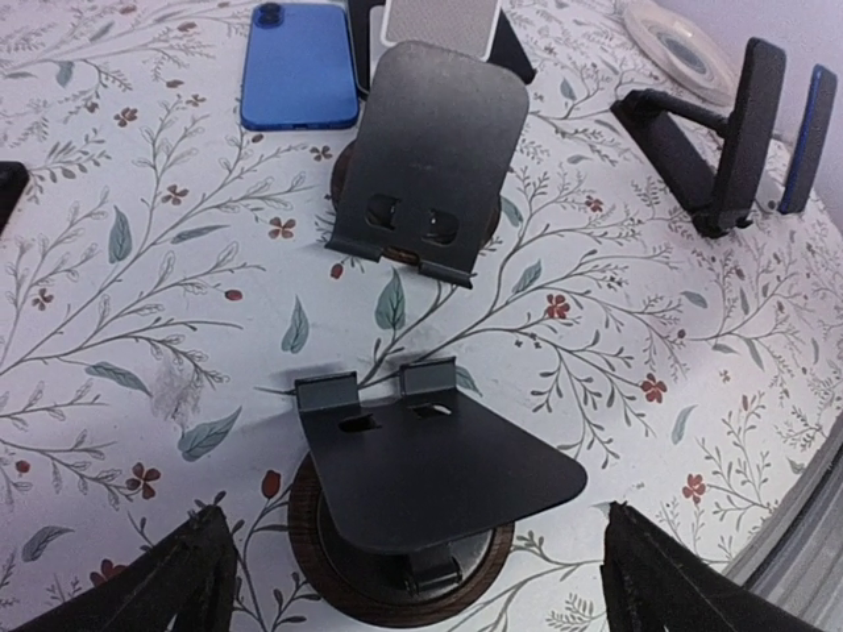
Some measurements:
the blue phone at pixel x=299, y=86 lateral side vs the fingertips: left
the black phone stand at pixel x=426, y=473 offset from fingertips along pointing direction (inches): 1.0
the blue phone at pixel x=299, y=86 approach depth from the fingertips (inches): 8.6
